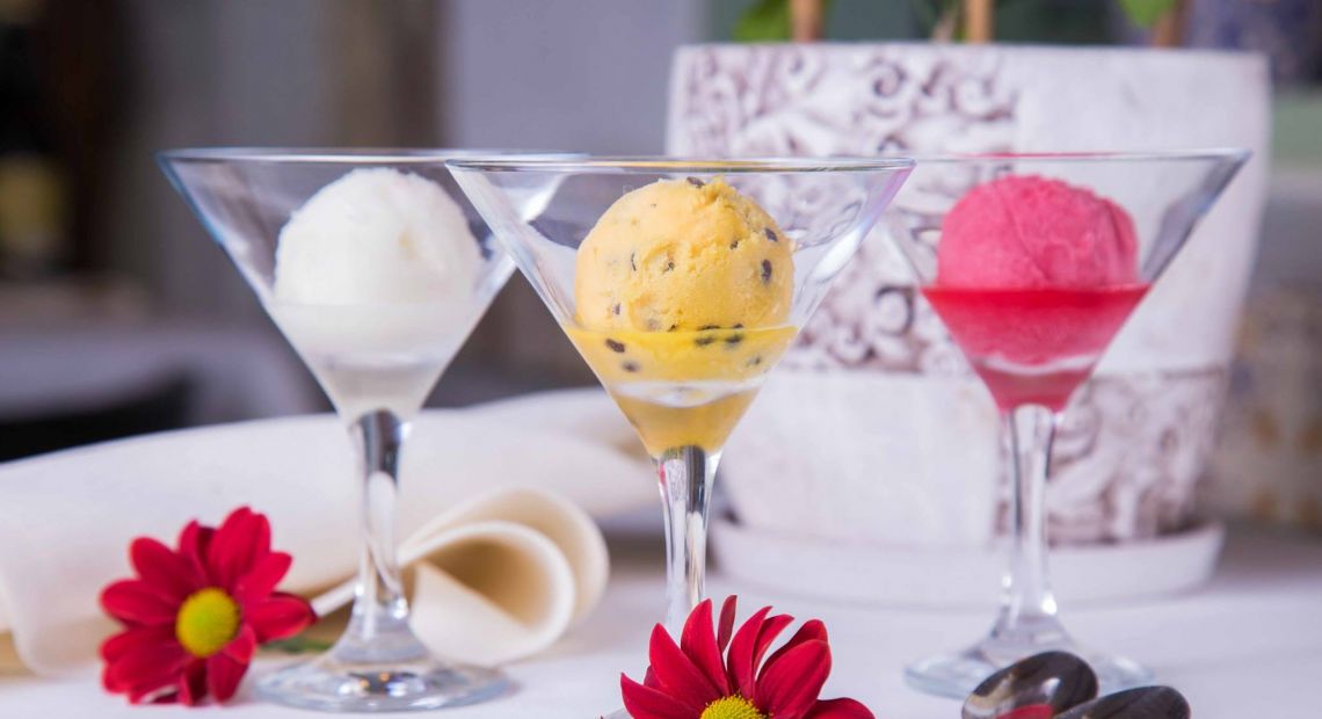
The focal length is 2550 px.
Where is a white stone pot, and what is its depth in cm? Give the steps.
Location: (890, 350)
Edge pixels: (927, 540), (1032, 49)
Size in pixels = √((1032 - 927)² + (540 - 49)²) = 502 px
True size ≈ 15.6 cm
Distance = focal length × true size / size in pixels = 2550 × 15.6 / 502 = 79.2 cm
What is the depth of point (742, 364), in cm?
63.2
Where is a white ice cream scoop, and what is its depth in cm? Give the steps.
Location: (376, 245)
Edge pixels: (277, 249), (471, 237)
Size in pixels = √((471 - 277)² + (249 - 237)²) = 194 px
True size ≈ 5.2 cm
Distance = focal length × true size / size in pixels = 2550 × 5.2 / 194 = 68.4 cm
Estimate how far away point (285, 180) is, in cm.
69.2
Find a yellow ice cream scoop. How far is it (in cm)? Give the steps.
Location: (685, 262)
Edge pixels: (576, 267), (791, 256)
Size in pixels = √((791 - 576)² + (267 - 256)²) = 215 px
True size ≈ 5.2 cm
Distance = focal length × true size / size in pixels = 2550 × 5.2 / 215 = 61.7 cm
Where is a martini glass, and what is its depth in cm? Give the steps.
Location: (362, 358)
Edge pixels: (334, 152), (402, 707)
Size in pixels = √((402 - 334)² + (707 - 152)²) = 559 px
True size ≈ 15.3 cm
Distance = focal length × true size / size in pixels = 2550 × 15.3 / 559 = 69.8 cm
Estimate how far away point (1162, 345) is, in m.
0.790
